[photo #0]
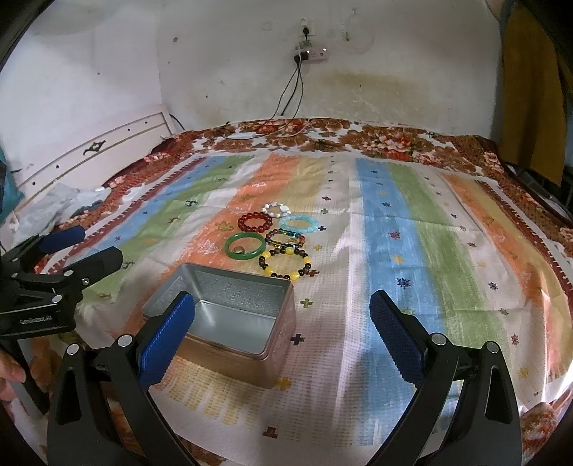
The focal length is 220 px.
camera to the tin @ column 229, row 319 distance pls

From the look of it, the tin @ column 229, row 319 is 0.255 m from the camera.

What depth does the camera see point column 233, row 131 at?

The distance between the lens and point column 233, row 131 is 1.099 m.

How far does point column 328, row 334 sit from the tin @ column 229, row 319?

A straight line from the tin @ column 229, row 319 to point column 328, row 334 would be 0.121 m long.

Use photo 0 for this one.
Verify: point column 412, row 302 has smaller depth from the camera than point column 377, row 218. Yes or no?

Yes.

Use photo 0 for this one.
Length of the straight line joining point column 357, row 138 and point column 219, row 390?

A string stretched from point column 357, row 138 to point column 219, row 390 would measure 1.004 m.

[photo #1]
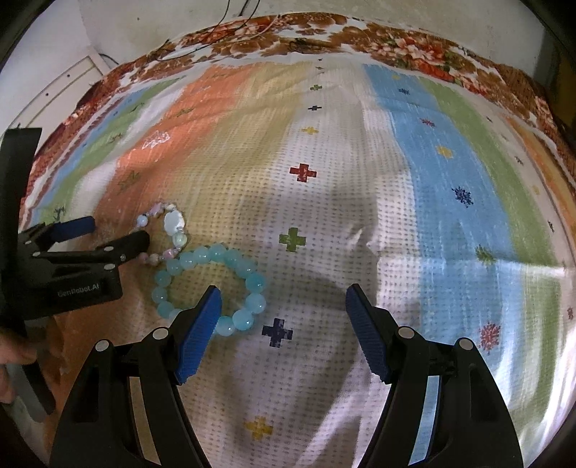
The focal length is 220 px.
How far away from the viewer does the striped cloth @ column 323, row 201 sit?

From the viewpoint of this photo, the striped cloth @ column 323, row 201 is 0.149 m away.

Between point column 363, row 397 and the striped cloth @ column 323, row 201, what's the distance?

The distance of point column 363, row 397 from the striped cloth @ column 323, row 201 is about 0.125 m.

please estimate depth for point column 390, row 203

Point column 390, row 203 is at a depth of 0.141 m.

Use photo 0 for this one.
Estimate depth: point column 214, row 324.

From the look of it, point column 214, row 324 is 0.249 m from the camera.

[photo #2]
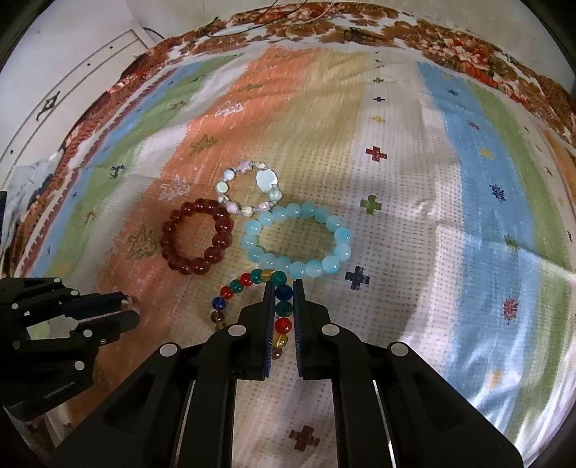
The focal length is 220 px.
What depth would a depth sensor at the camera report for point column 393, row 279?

The depth at point column 393, row 279 is 0.133 m.

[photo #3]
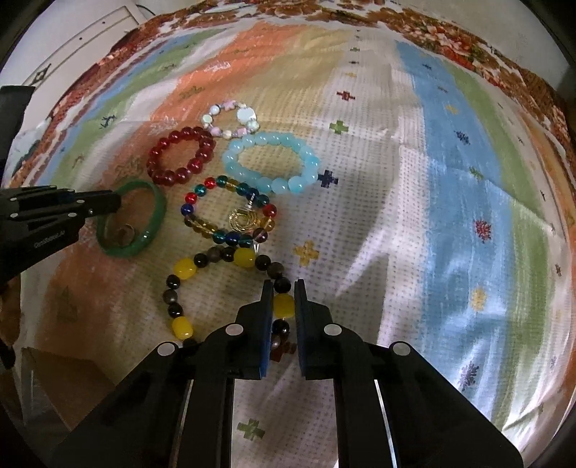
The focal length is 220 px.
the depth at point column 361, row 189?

Relative to the camera, point column 361, row 189 sits at a depth of 0.148 m.

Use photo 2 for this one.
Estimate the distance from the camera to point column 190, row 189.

From the lens, point column 190, row 189 is about 0.202 m away.

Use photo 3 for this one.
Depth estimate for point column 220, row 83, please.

The distance from the camera to point column 220, row 83 is 0.222 m.

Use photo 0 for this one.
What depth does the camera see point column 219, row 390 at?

From the lens, point column 219, row 390 is about 0.175 m away.

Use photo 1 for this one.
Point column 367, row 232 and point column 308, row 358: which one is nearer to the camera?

Checking point column 367, row 232 against point column 308, row 358, the one with less depth is point column 308, row 358.

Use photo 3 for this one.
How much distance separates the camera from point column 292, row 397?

The z-distance from the camera to point column 292, row 397 is 0.098 m.

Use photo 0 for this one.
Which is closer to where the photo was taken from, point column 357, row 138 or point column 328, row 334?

Looking at point column 357, row 138 and point column 328, row 334, what sits nearer the lens is point column 328, row 334.

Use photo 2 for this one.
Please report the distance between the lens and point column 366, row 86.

The depth of point column 366, row 86 is 0.242 m.

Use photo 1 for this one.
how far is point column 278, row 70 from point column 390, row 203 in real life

The distance from point column 390, row 203 to point column 278, row 70 is 0.316 m.

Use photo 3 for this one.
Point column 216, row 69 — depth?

Looking through the camera, point column 216, row 69 is about 0.240 m away.

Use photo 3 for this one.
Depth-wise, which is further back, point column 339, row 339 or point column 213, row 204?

When point column 339, row 339 and point column 213, row 204 are compared by camera distance, the farther is point column 213, row 204.

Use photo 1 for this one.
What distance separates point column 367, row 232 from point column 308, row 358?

Going straight from point column 367, row 232 to point column 308, row 358 covers 0.082 m.

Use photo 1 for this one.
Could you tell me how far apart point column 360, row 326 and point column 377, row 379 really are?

The distance from point column 360, row 326 to point column 377, row 379 is 0.037 m.

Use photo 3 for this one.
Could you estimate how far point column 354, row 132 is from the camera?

In camera coordinates, point column 354, row 132 has a depth of 0.169 m.

